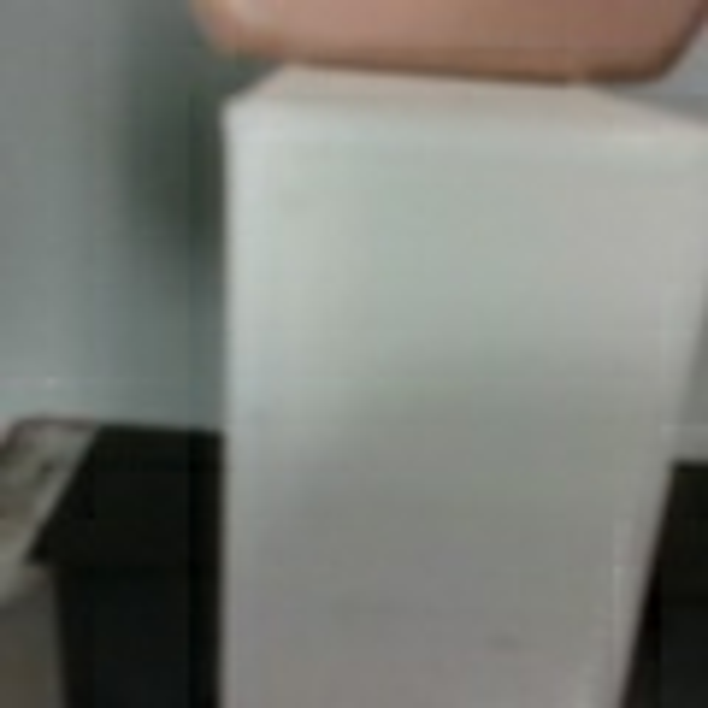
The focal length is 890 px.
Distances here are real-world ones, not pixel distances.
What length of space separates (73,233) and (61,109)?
0.025 meters

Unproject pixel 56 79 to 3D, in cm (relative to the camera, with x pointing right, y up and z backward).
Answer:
(-6.4, 5.9, -17.8)

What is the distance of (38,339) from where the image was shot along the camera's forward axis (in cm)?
20.0

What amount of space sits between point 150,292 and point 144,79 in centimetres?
4.4

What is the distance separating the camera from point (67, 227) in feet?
0.616

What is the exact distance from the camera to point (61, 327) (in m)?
0.198

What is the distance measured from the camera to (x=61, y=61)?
0.581 ft

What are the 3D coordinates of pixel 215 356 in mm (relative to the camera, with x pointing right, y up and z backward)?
(-38, 6, -202)

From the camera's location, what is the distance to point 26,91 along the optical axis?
0.179 metres

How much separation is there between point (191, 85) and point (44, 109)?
0.030 meters

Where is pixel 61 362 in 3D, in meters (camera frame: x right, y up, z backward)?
(-0.072, 0.004, -0.202)

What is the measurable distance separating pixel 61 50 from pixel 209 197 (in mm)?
38

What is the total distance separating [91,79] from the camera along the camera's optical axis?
0.581ft

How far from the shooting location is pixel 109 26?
17.5 centimetres

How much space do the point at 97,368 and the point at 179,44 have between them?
7.3 cm

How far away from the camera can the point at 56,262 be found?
0.191m

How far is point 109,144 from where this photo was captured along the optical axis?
18.0cm
